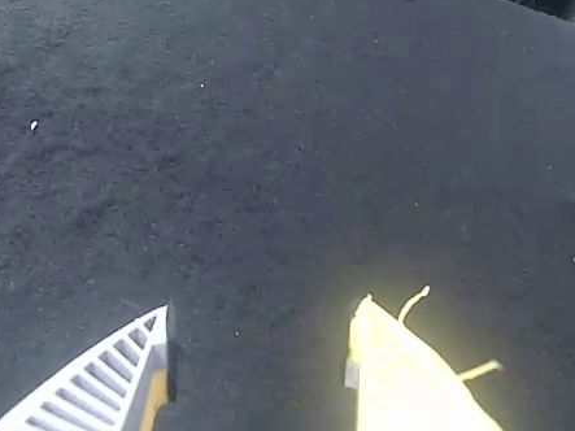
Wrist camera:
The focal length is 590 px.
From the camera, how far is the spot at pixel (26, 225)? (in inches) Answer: 7.8 in.
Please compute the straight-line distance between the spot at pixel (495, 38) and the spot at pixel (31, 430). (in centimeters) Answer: 32.7 cm.
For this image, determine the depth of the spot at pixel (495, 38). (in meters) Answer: 0.340 m.
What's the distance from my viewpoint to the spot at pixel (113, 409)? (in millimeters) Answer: 86 mm.
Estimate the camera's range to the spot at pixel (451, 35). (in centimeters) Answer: 33.1 cm.
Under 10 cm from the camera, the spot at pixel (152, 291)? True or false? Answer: False.
